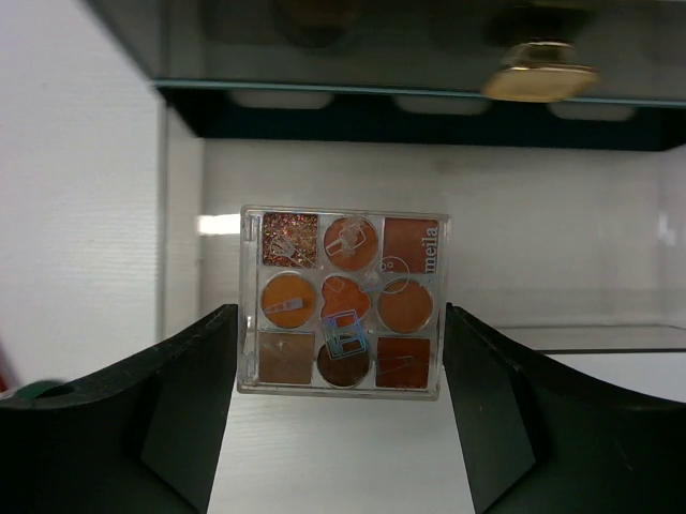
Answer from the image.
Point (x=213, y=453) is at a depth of 119mm.
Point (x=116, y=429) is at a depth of 69mm.
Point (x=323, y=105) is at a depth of 275mm.
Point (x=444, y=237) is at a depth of 146mm.
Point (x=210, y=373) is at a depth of 115mm.
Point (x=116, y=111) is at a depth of 266mm.
